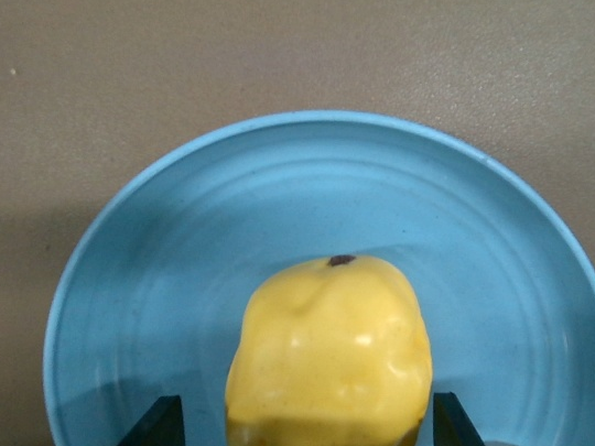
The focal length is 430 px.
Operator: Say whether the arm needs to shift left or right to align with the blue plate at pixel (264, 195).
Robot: left
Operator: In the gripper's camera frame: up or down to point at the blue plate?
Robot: up
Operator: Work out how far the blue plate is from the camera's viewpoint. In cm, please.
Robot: 14.5 centimeters
